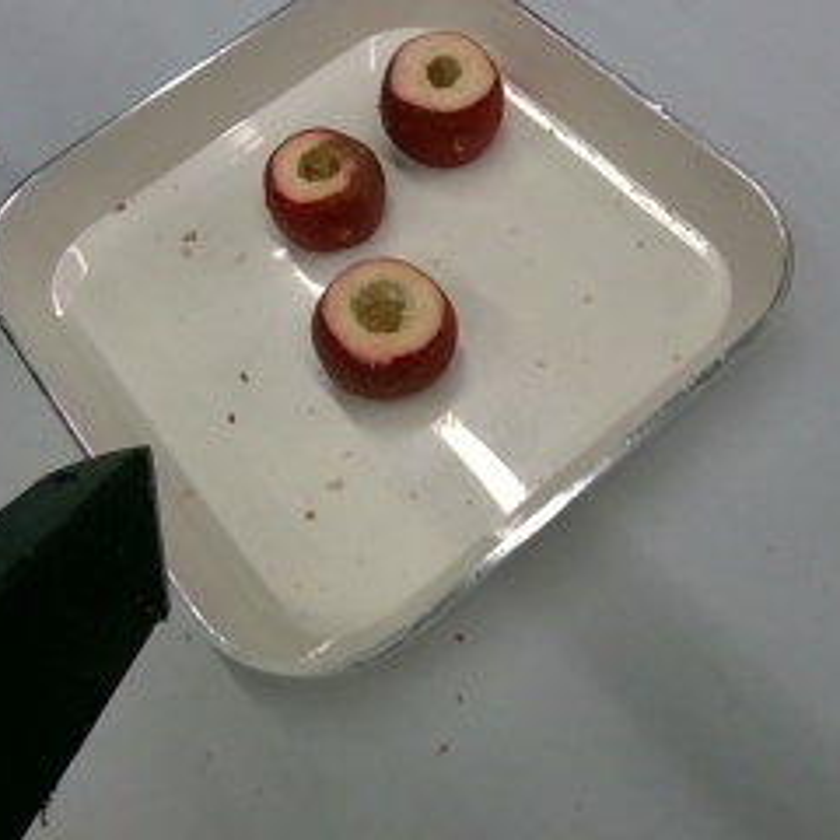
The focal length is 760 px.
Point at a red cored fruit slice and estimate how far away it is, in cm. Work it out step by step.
Position in the image: (386, 327)
Edges: (313, 329), (456, 329)
Apparent size = 456 − 313 = 143 px
Real size ≈ 3.0 cm
Depth = focal length × real size / apparent size = 760 × 3.0 / 143 = 15.9 cm
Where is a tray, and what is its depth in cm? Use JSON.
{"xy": [600, 239], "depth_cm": 18.4}
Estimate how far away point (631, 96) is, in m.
0.18
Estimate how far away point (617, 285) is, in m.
0.18
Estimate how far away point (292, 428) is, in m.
0.17
